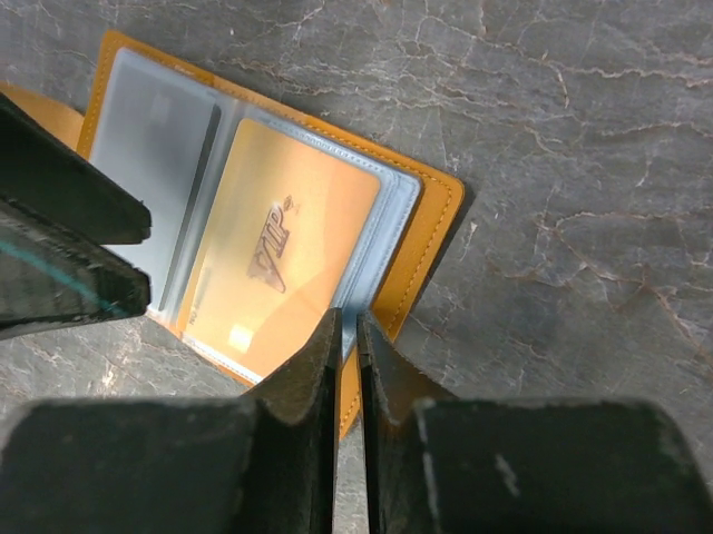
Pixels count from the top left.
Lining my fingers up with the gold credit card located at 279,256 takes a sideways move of 2.5 cm left.
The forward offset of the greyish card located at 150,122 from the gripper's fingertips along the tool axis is 7.5 cm.
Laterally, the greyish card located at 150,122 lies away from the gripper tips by 7.8 cm left.
